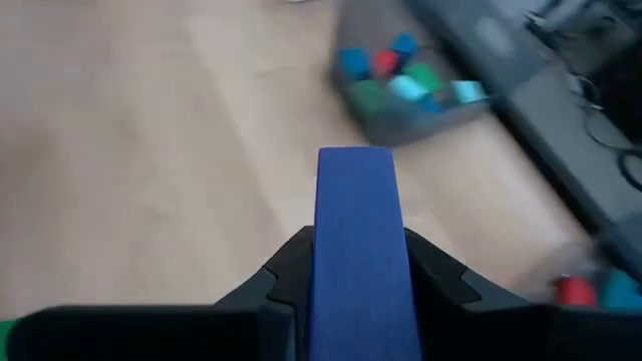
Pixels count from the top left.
Between point (x=599, y=24) and the long blue block at (x=356, y=241), the more distant from the lens is point (x=599, y=24).
Given point (x=332, y=115) and point (x=580, y=86), the farther one from the lens is point (x=580, y=86).
The camera is separated from point (x=560, y=62) by 186cm.
Point (x=588, y=140) is at a depth of 41cm.
Of point (x=517, y=142) and point (x=20, y=219), the more remote from the camera is point (x=517, y=142).
